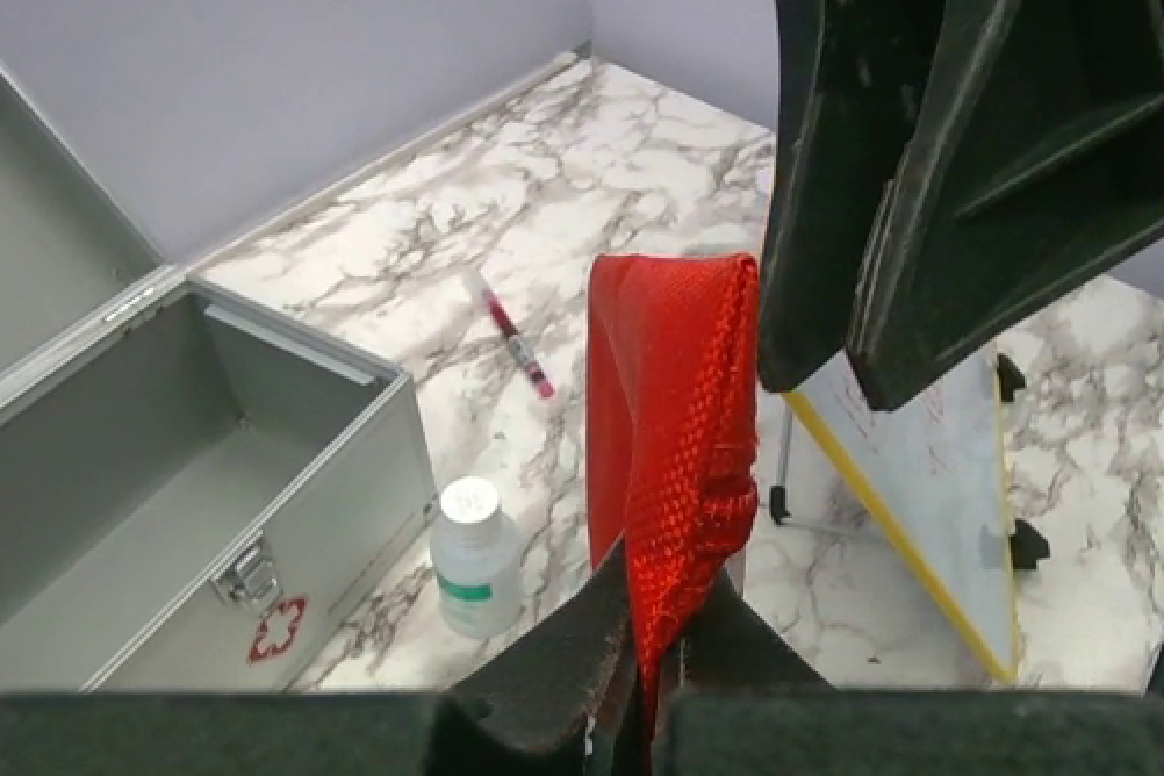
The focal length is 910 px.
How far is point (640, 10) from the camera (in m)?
0.95
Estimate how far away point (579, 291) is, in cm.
71.1
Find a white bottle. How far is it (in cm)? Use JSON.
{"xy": [475, 540], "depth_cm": 44.8}
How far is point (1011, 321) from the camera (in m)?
0.17
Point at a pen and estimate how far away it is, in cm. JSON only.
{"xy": [479, 284], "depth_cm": 70.3}
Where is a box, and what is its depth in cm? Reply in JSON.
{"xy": [196, 475], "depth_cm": 55.6}
